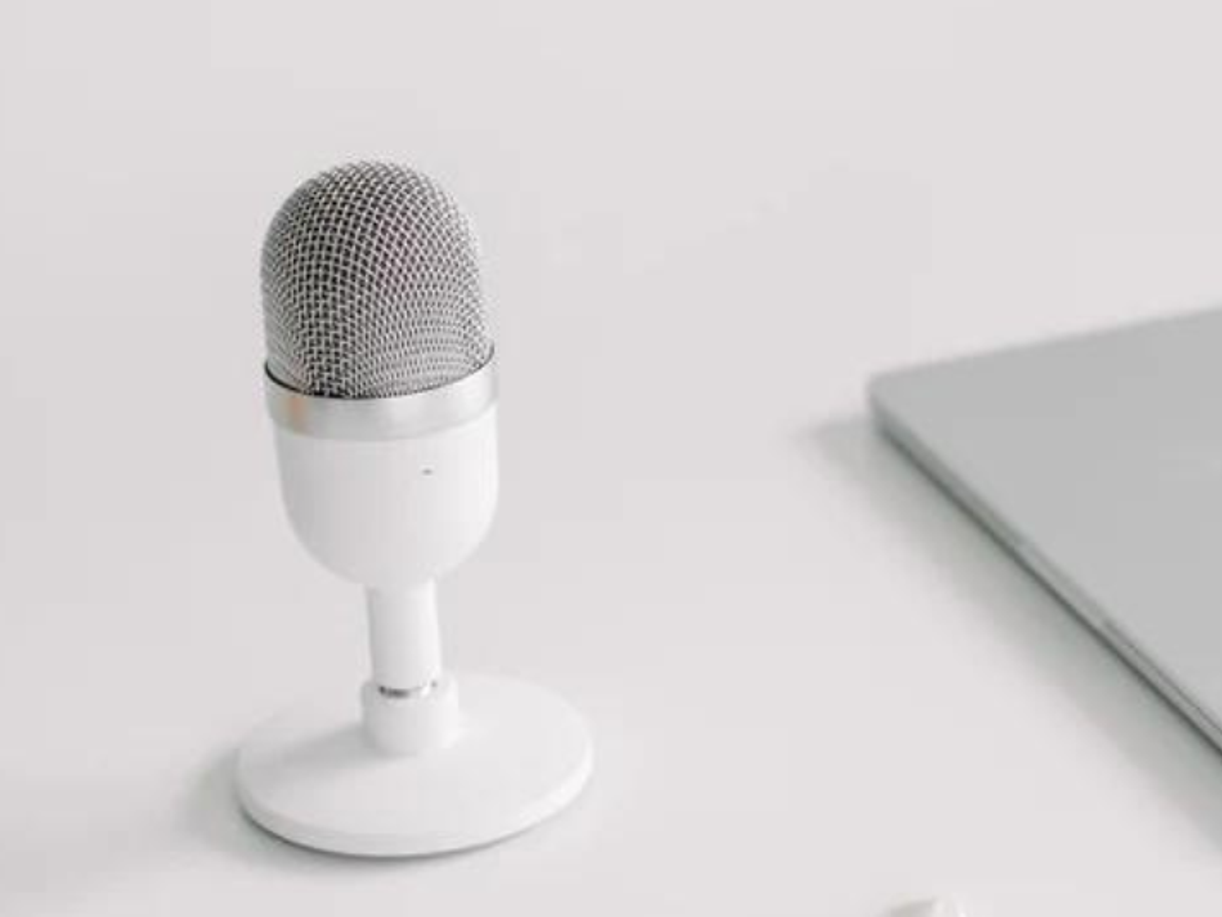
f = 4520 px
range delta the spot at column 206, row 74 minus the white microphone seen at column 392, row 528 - 44.1 centimeters
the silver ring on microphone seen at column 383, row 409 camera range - 105.7 centimeters
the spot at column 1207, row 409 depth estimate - 130.5 centimeters
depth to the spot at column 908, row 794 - 113.0 centimeters
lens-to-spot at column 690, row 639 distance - 121.7 centimeters
